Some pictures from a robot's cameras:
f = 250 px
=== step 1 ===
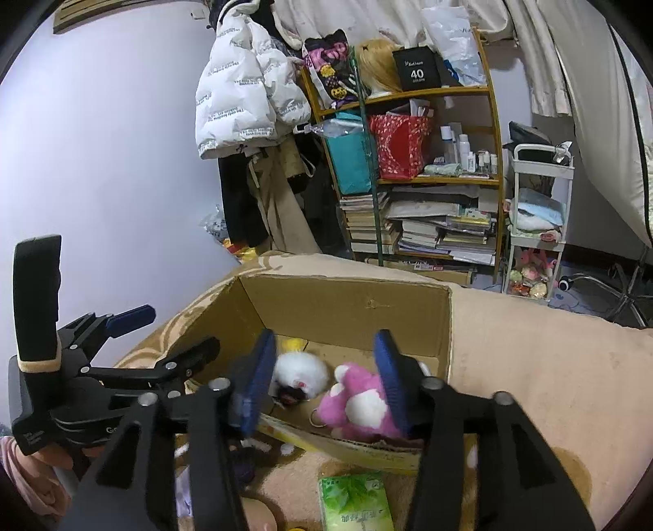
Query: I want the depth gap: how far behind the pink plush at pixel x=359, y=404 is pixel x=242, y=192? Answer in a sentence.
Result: Subtracting the depth of the pink plush at pixel x=359, y=404 from that of pixel x=242, y=192 gives 84.2 cm.
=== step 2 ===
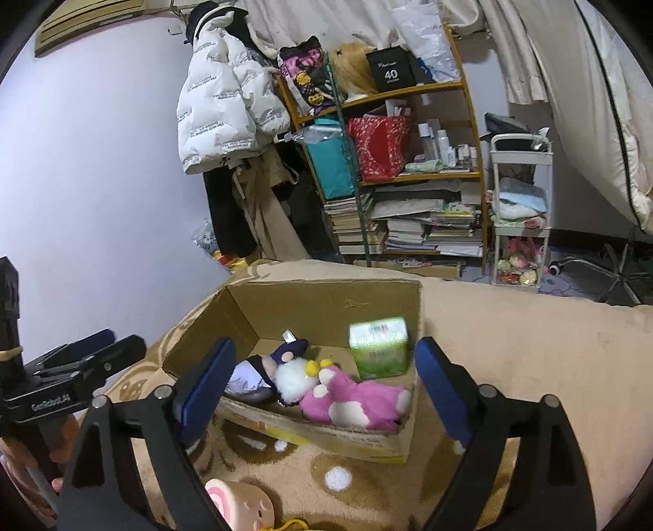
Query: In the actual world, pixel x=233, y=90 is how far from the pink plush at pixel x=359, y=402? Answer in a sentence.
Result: The Euclidean distance from pixel x=233, y=90 to the pink plush at pixel x=359, y=402 measures 99.7 cm.
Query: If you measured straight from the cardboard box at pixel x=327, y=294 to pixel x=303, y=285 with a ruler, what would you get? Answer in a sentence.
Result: The actual distance between the cardboard box at pixel x=327, y=294 and pixel x=303, y=285 is close to 2.7 cm.
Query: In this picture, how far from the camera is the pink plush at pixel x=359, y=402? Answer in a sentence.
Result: The distance between the lens and the pink plush at pixel x=359, y=402 is 18.9 cm.
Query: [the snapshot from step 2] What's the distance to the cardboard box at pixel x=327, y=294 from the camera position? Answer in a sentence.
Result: In camera coordinates, the cardboard box at pixel x=327, y=294 has a depth of 26.6 cm.
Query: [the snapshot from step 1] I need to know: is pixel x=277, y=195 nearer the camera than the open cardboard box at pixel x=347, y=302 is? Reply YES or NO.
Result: NO
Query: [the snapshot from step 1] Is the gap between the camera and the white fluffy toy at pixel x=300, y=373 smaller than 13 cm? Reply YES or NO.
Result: NO
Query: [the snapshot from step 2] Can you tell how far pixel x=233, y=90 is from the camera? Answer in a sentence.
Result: Pixel x=233, y=90 has a depth from the camera of 70.3 cm.
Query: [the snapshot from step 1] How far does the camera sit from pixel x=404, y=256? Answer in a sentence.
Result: The distance between the lens and pixel x=404, y=256 is 106.6 cm.
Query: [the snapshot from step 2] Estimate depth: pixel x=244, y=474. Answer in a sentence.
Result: In camera coordinates, pixel x=244, y=474 has a depth of 20.2 cm.
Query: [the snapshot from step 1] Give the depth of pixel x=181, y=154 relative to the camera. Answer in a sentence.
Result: From the lens, pixel x=181, y=154 is about 101.1 cm away.
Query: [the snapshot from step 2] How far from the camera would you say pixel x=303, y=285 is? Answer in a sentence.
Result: The z-distance from the camera to pixel x=303, y=285 is 26.9 cm.
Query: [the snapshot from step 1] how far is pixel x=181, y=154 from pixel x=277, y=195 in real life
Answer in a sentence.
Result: The distance separating pixel x=277, y=195 and pixel x=181, y=154 is roughly 55.8 cm.
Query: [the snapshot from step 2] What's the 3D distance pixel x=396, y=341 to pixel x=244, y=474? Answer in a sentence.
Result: The real-world distance between pixel x=396, y=341 and pixel x=244, y=474 is approximately 22.4 cm.
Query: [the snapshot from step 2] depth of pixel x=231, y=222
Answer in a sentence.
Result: The camera's distance to pixel x=231, y=222 comes out to 107.3 cm.
